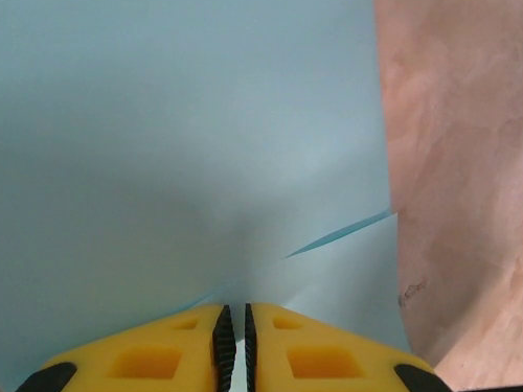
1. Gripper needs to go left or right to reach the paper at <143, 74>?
left
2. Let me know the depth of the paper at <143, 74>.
around 7.3 centimeters
